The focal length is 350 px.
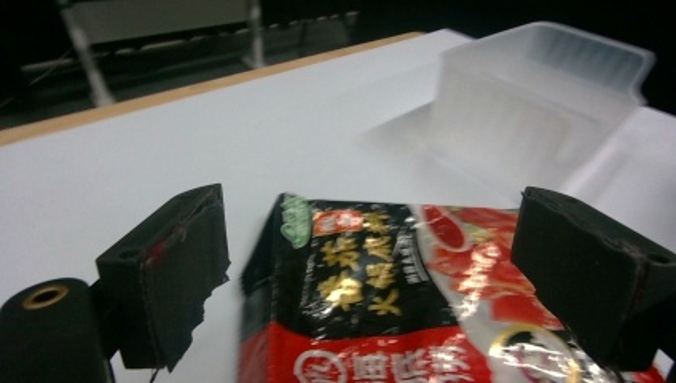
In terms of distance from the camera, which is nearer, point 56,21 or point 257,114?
point 257,114

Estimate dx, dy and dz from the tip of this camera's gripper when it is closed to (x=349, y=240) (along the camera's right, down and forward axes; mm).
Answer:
(-2, 26, 115)

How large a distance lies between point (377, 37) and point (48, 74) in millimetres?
1567

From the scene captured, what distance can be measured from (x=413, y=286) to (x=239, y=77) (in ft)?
1.233

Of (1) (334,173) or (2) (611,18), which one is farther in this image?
(2) (611,18)

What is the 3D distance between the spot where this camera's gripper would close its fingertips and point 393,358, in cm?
10.2

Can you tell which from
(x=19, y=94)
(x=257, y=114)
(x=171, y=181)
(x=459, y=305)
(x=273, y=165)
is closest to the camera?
(x=459, y=305)

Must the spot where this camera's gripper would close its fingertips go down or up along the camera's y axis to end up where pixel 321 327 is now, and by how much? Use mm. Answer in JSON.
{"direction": "down", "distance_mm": 68}

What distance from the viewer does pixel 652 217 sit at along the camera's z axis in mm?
310

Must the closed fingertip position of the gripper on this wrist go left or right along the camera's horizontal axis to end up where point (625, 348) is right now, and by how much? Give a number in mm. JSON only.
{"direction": "right", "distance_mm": 45}

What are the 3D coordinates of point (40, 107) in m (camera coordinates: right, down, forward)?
(-1.259, -0.355, 1.456)

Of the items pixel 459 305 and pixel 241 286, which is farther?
pixel 241 286

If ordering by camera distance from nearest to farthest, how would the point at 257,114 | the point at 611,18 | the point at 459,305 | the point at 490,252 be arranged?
the point at 459,305, the point at 490,252, the point at 257,114, the point at 611,18

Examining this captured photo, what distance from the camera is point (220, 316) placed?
20.6 centimetres

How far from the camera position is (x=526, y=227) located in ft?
0.303

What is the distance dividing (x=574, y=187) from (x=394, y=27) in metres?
1.330

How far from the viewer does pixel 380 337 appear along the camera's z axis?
0.605 feet

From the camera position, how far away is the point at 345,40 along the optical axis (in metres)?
2.318

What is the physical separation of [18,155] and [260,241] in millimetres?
238

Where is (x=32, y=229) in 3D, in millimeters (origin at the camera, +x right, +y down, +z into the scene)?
(-213, 26, 240)

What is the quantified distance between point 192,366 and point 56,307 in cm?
15.2

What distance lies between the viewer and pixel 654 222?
306 millimetres

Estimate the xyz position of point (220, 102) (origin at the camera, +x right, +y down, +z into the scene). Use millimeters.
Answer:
(-131, -100, 389)

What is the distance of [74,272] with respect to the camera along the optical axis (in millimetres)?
218

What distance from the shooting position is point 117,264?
2.32 inches

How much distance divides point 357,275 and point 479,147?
175 mm

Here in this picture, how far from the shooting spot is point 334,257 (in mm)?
219
